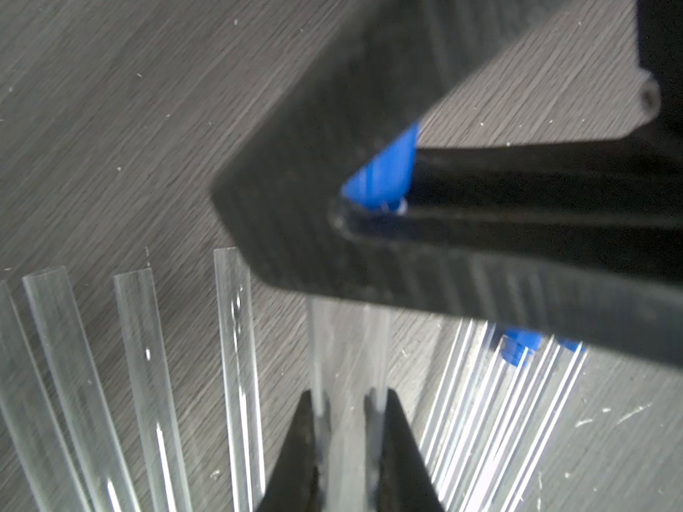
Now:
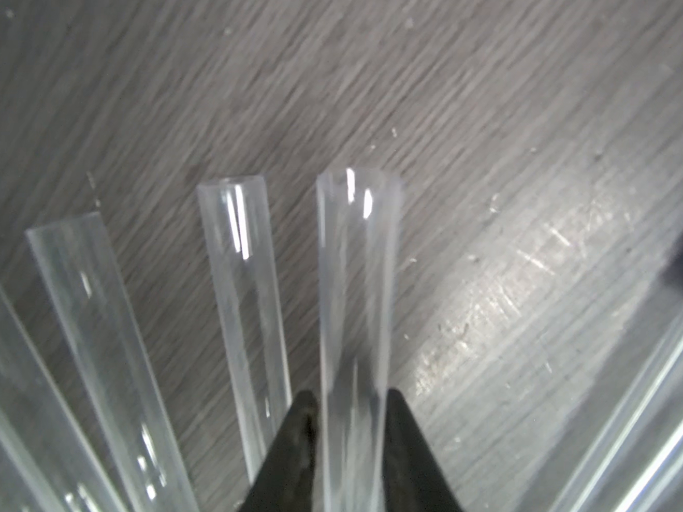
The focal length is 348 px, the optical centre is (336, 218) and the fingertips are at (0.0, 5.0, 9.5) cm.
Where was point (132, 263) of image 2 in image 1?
[163, 298]
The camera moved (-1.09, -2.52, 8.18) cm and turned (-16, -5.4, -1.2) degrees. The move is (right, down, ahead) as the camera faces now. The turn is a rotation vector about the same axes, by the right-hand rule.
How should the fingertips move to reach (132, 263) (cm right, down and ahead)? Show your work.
Match in image 1: (163, 298)
Lens distortion: small
Corrected for the turn = (163, 298) rotated by (16, 5.4, 1.2) degrees = (205, 195)
Parallax in x = 205 − 132 = 73 px
Pixels from centre = 205 − 336 = -131 px
Depth = (focal length × move right − pixels from centre × move ahead) / parallax = (348 × (-1.09) − (-131) × 8.18) / 73 = (-379.32 − (-1071.58)) / 73 = 692.26 / 73 = 9.5 cm
Right of the camera = (x − centre x) × depth / focal length = (132 − 336) × 9.5 / 348 = -5.6 cm
Down from the camera = (y − centre y) × depth / focal length = (263 − 218) × 9.5 / 348 = 1.2 cm
Offset = (right, down, depth) − fingertips = (-5.6, 1.2, 9.5) − (0.0, 5.0, 9.5) = (-5.6, -3.8, 0.0) cm
Between the fingers? no
